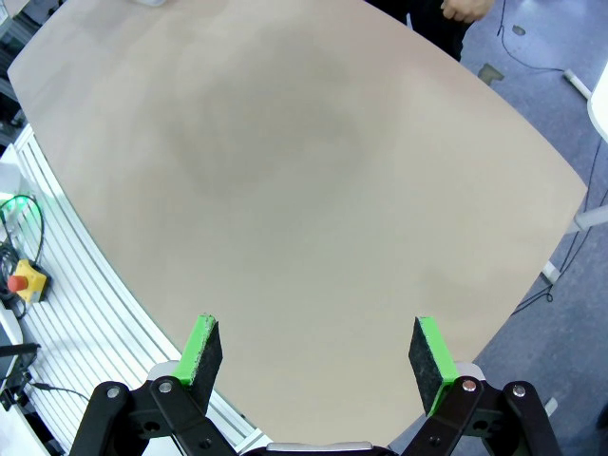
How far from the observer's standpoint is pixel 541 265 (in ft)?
1.33

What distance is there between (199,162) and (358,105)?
0.24 metres

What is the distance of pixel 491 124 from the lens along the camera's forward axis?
17.39 inches

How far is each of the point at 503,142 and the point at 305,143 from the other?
0.959 ft

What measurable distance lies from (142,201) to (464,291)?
476mm

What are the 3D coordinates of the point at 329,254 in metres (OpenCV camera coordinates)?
(0.030, 0.023, 0.442)

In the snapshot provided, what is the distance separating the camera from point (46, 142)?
0.53 meters

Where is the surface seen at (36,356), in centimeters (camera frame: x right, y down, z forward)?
(-67.2, 30.1, 63.2)

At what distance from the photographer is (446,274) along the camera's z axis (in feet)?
1.38

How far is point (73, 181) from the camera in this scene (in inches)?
19.92

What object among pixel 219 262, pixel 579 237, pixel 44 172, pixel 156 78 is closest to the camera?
pixel 219 262

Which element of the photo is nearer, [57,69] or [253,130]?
[253,130]

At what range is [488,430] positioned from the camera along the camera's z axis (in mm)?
84

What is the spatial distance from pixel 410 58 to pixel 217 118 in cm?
31.3

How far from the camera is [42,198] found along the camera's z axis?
2.246 ft

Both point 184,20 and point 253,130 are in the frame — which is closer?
point 253,130

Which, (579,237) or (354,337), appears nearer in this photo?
(354,337)

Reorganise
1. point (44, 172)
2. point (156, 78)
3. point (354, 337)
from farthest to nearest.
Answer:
point (44, 172)
point (156, 78)
point (354, 337)

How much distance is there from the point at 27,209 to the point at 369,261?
2.803ft

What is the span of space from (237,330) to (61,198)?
0.59 metres

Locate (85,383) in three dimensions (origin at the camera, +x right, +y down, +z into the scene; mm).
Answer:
(-493, 329, 608)

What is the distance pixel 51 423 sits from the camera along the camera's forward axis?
60.6 cm

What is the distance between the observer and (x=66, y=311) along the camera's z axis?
2.085 ft
